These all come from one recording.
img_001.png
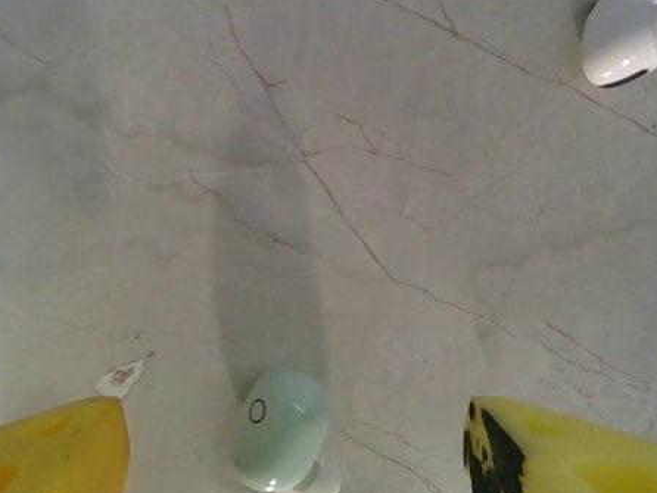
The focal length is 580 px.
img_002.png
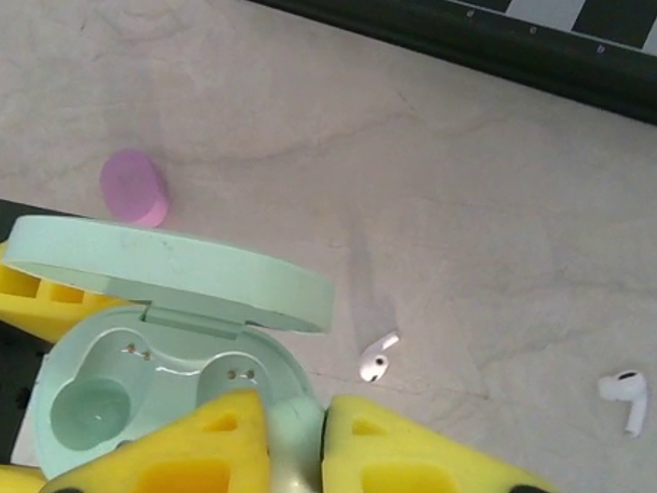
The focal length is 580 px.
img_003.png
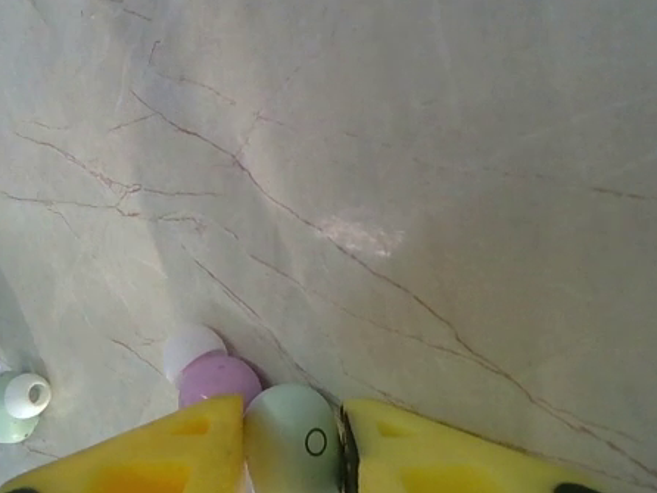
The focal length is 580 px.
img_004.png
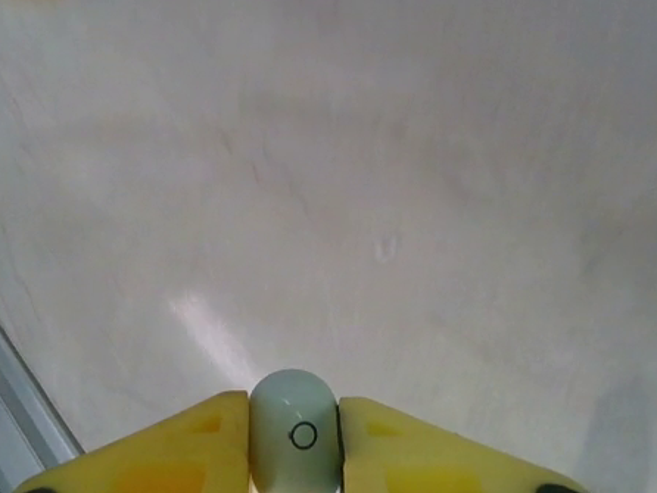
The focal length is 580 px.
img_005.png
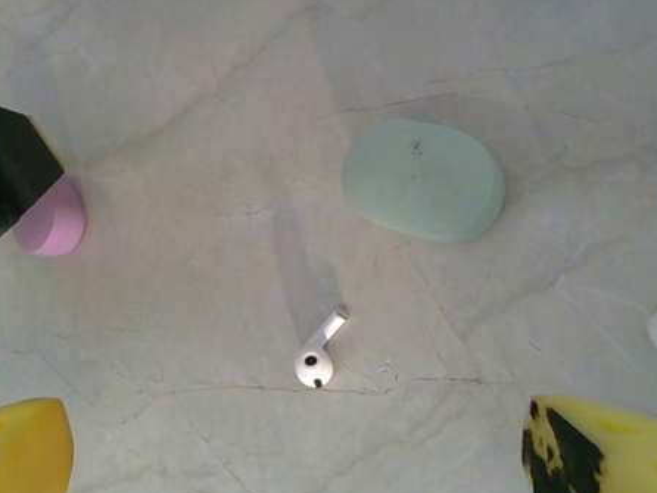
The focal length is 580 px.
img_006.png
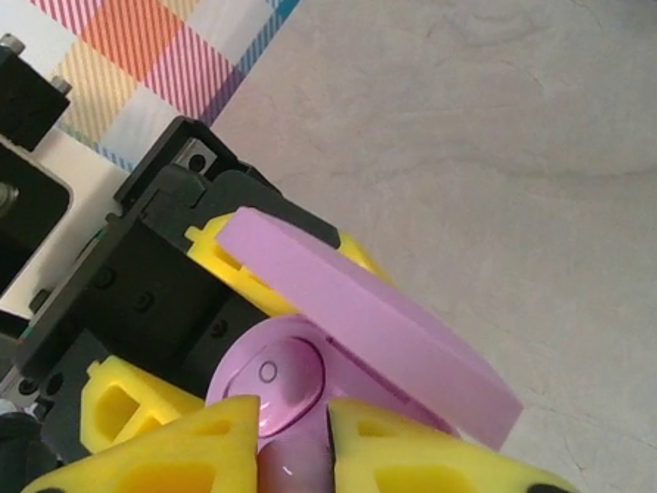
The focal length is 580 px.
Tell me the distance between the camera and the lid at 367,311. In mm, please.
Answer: 78 millimeters
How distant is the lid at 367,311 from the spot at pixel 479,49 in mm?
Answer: 432 millimeters
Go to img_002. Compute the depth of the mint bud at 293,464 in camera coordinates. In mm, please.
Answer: 83 millimeters
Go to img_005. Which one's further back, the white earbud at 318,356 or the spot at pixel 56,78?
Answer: the spot at pixel 56,78
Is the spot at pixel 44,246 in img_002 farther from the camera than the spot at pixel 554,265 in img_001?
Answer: no
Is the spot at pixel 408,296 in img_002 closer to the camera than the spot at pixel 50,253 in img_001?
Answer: no
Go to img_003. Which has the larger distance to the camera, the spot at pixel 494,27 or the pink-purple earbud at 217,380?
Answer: the pink-purple earbud at 217,380
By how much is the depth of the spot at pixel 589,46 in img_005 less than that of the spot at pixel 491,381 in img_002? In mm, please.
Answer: 125 millimeters
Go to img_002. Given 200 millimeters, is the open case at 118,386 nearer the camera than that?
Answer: yes
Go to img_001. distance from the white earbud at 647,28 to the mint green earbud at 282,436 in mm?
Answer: 102 millimeters
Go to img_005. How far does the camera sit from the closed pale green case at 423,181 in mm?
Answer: 206 millimeters
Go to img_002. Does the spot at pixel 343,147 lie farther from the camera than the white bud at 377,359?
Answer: yes
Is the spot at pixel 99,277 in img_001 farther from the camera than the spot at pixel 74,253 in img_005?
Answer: no
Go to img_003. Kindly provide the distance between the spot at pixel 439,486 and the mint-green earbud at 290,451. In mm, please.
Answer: 26 millimeters
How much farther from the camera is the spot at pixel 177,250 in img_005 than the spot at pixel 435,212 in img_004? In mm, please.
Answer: 67 millimeters
